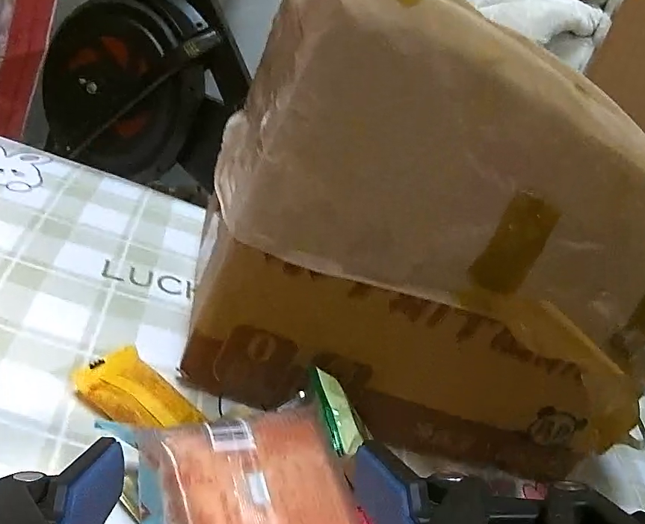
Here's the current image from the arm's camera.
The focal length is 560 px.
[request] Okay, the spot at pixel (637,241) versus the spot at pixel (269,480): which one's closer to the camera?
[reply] The spot at pixel (269,480).
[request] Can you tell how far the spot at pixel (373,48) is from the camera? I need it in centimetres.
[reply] About 19.7 centimetres.
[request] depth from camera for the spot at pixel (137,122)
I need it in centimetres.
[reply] About 123.4 centimetres.
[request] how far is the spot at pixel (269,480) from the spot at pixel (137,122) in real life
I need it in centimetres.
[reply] About 118.4 centimetres.
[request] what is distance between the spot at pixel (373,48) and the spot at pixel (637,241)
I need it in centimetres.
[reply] About 15.9 centimetres.
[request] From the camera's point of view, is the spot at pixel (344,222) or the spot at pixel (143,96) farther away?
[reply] The spot at pixel (143,96).
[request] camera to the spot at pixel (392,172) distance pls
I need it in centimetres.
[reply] About 22.2 centimetres.
